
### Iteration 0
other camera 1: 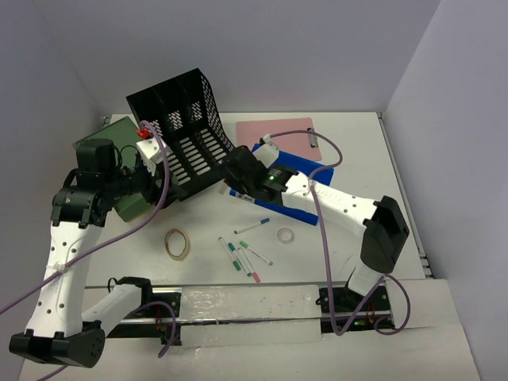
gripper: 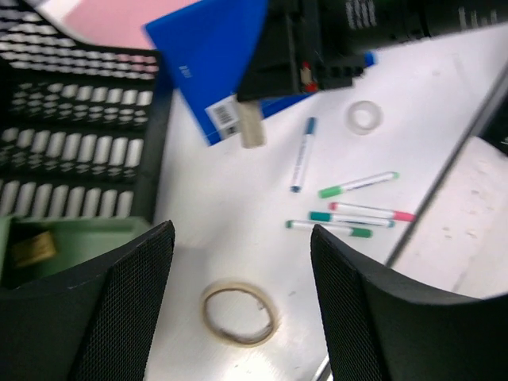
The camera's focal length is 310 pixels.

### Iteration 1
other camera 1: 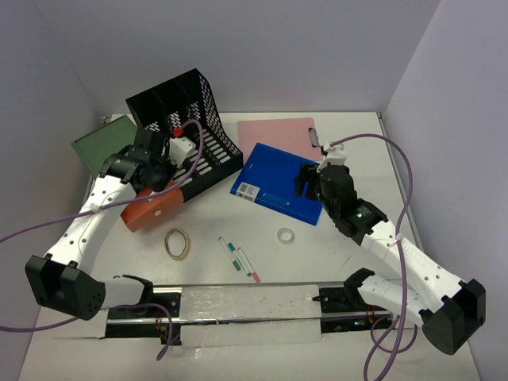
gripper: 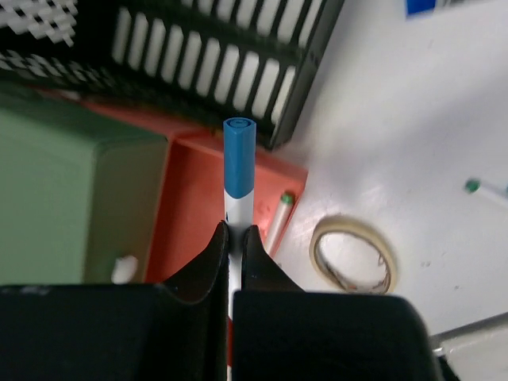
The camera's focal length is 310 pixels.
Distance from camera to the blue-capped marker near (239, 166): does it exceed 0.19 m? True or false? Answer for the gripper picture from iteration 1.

false

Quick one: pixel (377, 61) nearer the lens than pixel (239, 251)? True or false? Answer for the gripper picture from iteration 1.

false

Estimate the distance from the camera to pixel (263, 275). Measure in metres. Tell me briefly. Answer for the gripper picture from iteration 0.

The picture puts pixel (263, 275) at a depth of 0.434 m.

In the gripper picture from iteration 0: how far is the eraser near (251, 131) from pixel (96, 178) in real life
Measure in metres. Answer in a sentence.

The estimated distance from the eraser near (251, 131) to pixel (96, 178) is 0.278 m.

